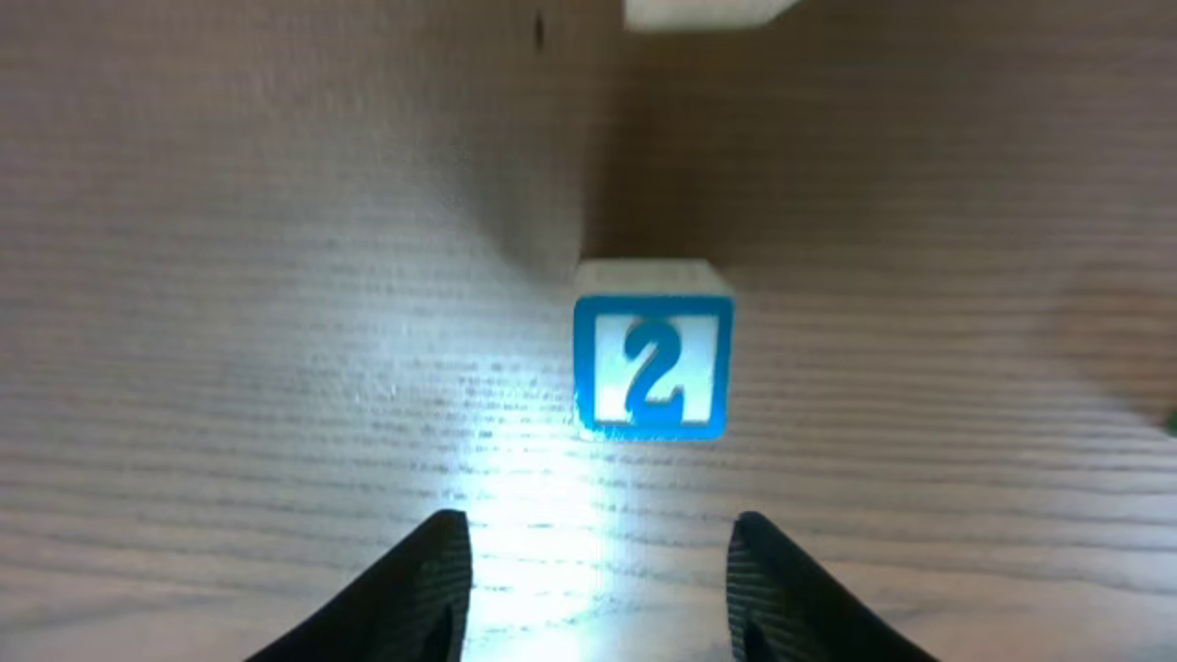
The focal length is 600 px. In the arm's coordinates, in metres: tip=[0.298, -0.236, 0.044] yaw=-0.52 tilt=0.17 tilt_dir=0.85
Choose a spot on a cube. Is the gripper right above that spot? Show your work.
Cube: at (655, 306)
Going straight down, the gripper lands at: (581, 404)
Gap right in the picture ≈ 0.013 m
Gap up in the picture ≈ 0.034 m
Picture right, in the arm's axes = (cos(yaw), sin(yaw)) = (cos(-0.52), sin(-0.52)) = (0.868, -0.497)
Picture up, in the arm's axes = (-sin(yaw), cos(yaw)) = (0.497, 0.868)
Move = gap right × picture right + gap up × picture up = 0.013 × (0.868, -0.497) + 0.034 × (0.497, 0.868) = (0.028, 0.023) m
New position = tip + move = (0.298, -0.236) + (0.028, 0.023) = (0.326, -0.213) m
Distance to move = √(0.028² + 0.023²) = 0.036 m
Lined up (within 0.02 m)? 0.036 ≥ 0.02, so no
